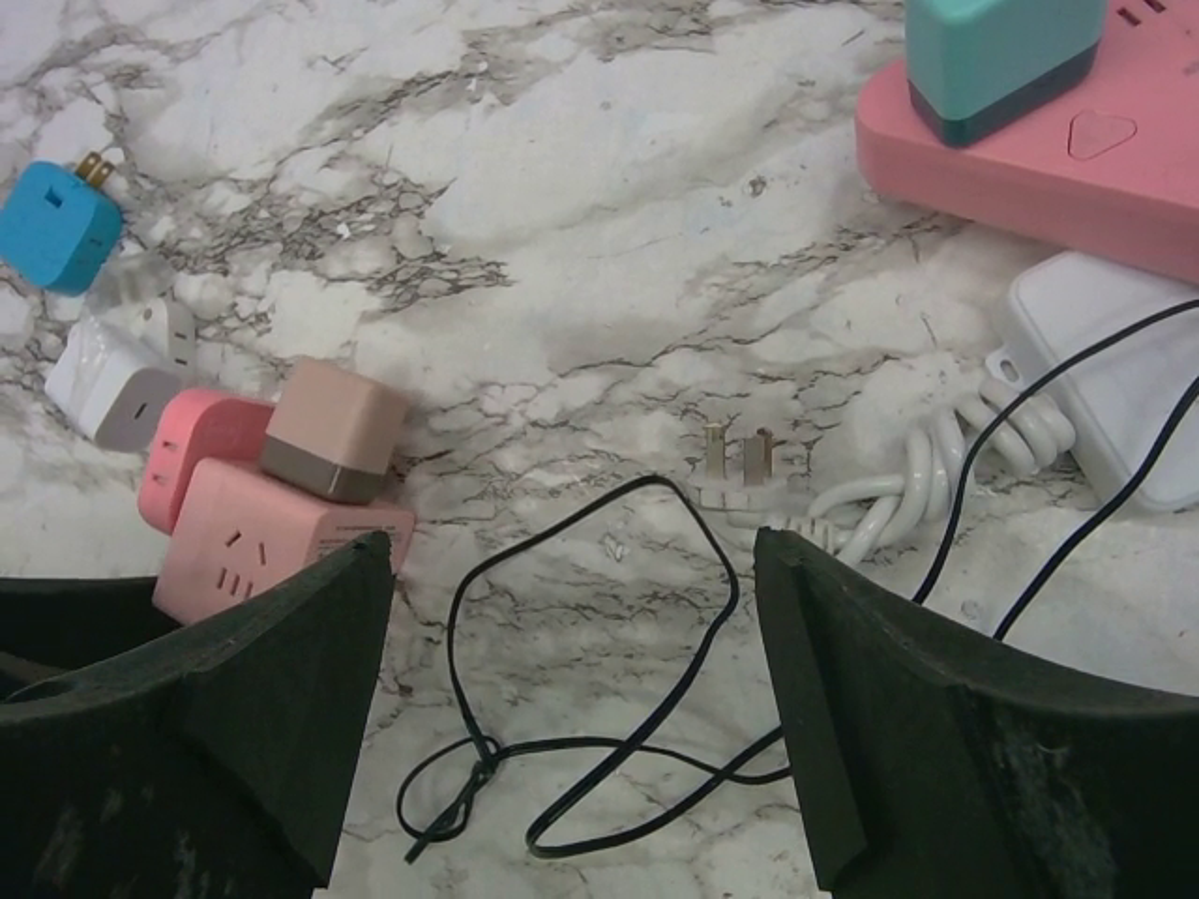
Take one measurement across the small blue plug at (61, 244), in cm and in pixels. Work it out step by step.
Actual size ≈ 6.8 cm
Endpoints: (61, 165), (61, 293)
Apparent size = 293 - 165 = 128 px
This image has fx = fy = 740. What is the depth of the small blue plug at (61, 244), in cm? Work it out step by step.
Distance = focal length · actual size / apparent size = 740 · 6.8 / 128 = 39.3 cm
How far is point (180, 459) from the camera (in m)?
0.260
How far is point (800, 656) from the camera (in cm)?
11.8
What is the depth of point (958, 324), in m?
0.247
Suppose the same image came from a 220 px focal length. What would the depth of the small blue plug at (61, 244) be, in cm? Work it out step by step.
Distance = focal length · actual size / apparent size = 220 · 6.8 / 128 = 11.7 cm
